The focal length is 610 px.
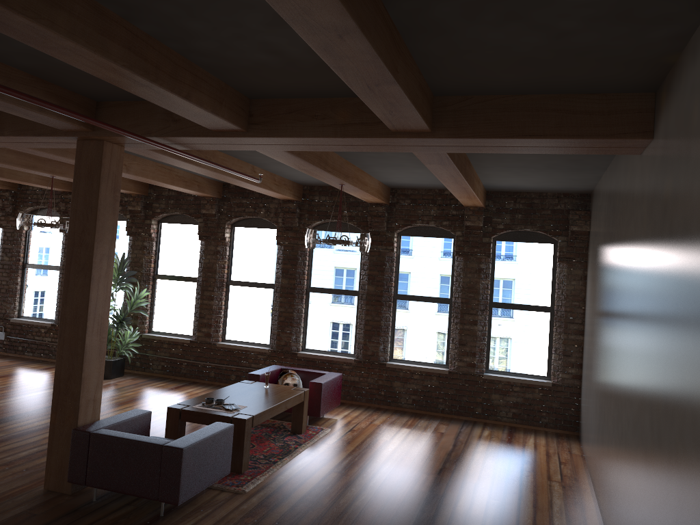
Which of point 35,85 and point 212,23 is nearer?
point 212,23

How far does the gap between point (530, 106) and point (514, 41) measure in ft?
3.25

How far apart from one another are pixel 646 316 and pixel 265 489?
370 cm

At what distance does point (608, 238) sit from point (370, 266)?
13.4ft

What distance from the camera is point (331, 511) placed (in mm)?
5230

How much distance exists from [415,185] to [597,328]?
339 centimetres

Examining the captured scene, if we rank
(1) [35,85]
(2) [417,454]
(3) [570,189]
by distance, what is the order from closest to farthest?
(1) [35,85]
(2) [417,454]
(3) [570,189]

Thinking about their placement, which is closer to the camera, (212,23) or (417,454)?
(212,23)

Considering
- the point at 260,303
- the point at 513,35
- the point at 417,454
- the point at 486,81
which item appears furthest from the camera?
the point at 260,303

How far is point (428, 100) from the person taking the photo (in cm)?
418

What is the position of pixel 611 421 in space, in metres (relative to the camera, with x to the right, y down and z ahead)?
(2.25, 1.61, 5.22)

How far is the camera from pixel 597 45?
3237 millimetres

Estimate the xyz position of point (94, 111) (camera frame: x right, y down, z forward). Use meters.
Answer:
(-2.20, -1.06, 5.22)

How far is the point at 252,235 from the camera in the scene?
10.4m

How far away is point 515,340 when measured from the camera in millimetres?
8949

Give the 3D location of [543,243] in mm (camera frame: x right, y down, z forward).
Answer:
(2853, 126, 8946)

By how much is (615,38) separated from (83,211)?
14.5ft

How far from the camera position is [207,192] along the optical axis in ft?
32.3

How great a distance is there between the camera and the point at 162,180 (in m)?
8.66

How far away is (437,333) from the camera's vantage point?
9.29m

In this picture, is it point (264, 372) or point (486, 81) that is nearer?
point (486, 81)

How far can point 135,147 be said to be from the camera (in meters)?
5.61

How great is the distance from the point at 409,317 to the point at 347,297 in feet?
3.48
